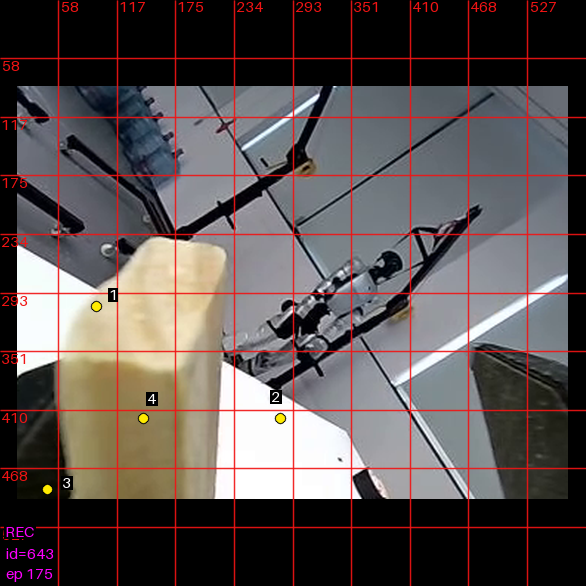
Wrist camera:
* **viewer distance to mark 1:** 7.9 cm
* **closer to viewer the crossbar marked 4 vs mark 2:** The crossbar marked 4
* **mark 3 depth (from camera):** 5.8 cm
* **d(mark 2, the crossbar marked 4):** 85.9 cm
